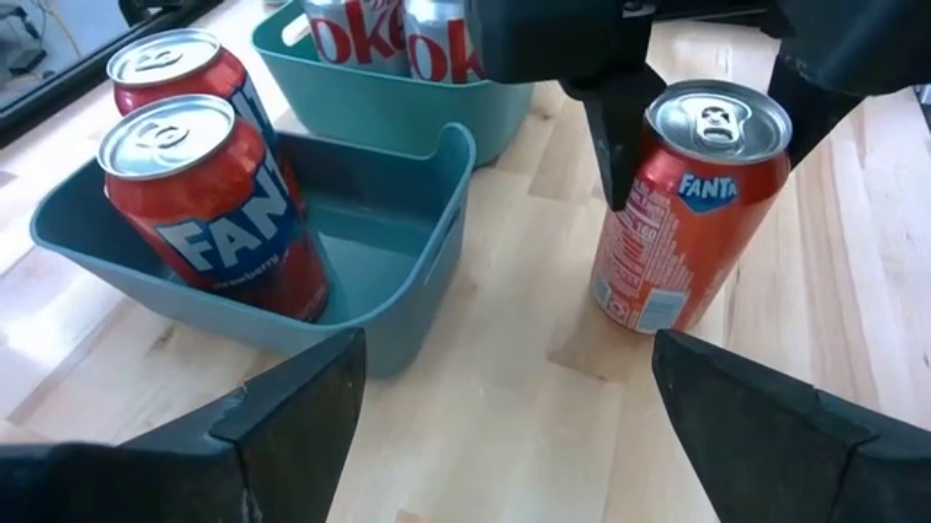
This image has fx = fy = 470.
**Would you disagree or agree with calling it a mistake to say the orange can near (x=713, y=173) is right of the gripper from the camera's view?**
disagree

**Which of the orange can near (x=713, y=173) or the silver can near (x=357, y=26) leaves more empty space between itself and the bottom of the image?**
the silver can

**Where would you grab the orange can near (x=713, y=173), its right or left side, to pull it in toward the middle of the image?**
left

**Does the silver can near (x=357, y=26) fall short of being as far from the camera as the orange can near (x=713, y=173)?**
no

